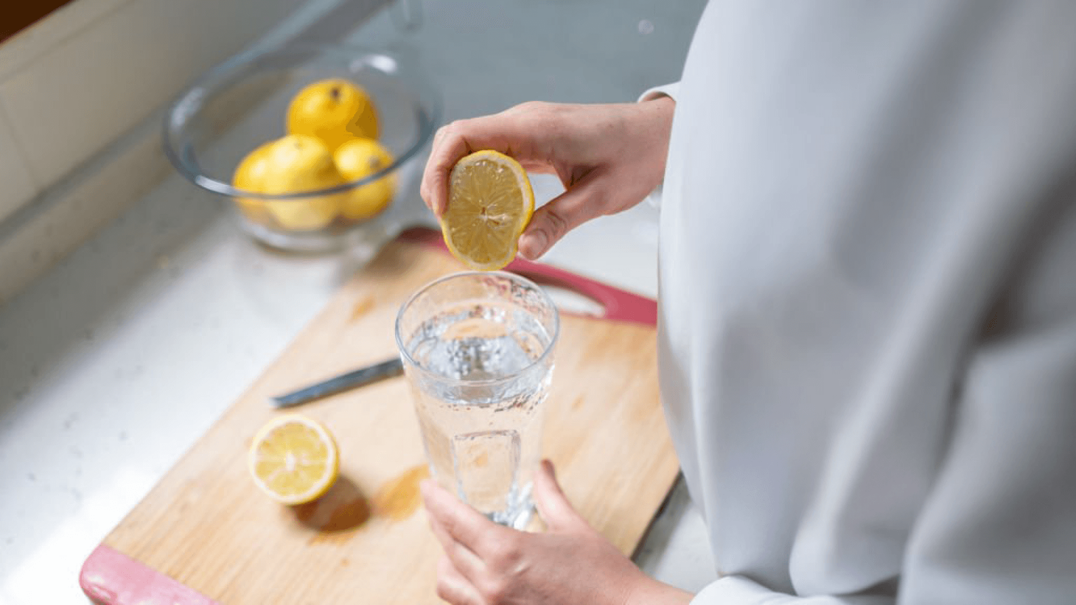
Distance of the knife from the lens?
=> 99.8 centimetres
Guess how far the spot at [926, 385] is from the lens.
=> 65.8 centimetres
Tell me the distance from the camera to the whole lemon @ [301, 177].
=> 106.5 centimetres
